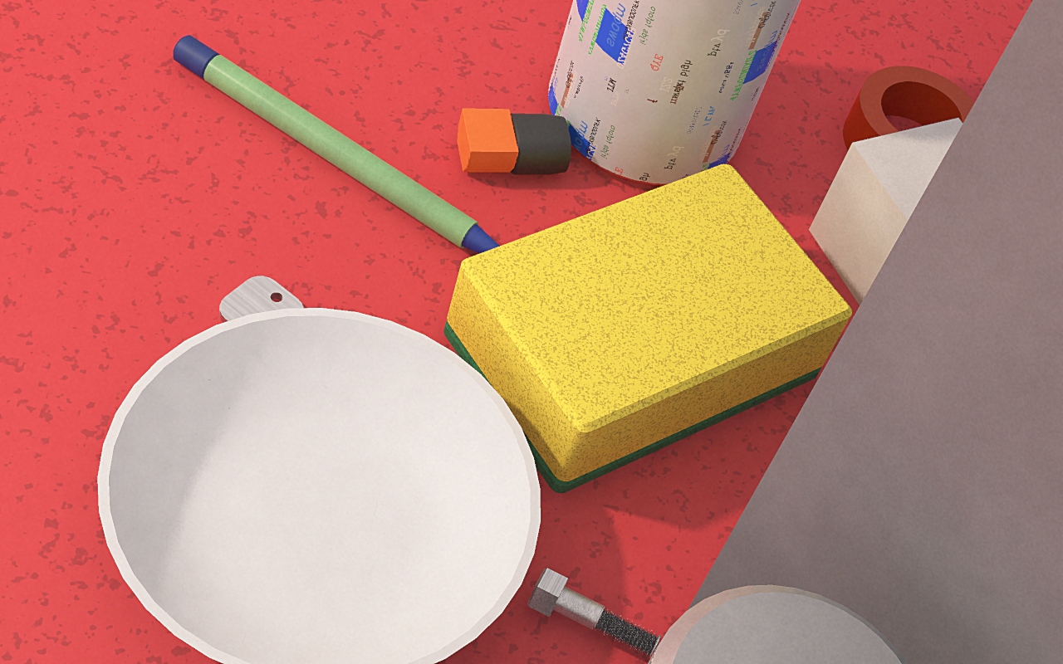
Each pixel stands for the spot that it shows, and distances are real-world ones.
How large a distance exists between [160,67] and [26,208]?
0.263 ft

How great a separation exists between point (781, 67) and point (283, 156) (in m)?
0.204

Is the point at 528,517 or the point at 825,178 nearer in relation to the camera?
the point at 528,517

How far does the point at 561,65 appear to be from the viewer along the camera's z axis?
0.621 m

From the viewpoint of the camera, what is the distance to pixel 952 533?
0.396m

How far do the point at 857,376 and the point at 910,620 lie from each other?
0.065 metres

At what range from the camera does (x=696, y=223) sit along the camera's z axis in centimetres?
57.2

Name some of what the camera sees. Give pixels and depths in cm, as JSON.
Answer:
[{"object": "sponge", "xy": [644, 323], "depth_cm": 54.2}, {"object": "bowl", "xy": [319, 492], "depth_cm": 52.2}]

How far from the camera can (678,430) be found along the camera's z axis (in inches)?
21.90

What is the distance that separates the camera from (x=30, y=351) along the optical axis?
0.536 m

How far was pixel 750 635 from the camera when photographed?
15.14 inches

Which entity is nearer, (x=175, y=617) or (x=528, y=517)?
(x=175, y=617)

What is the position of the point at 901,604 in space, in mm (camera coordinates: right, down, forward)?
(90, 66, 422)

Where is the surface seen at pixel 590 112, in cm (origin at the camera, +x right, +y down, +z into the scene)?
(2.1, -7.7, 61.1)

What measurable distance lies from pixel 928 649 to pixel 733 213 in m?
0.198

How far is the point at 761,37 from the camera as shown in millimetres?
577

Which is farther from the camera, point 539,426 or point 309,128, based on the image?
point 309,128

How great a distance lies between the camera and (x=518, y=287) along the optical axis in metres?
0.541
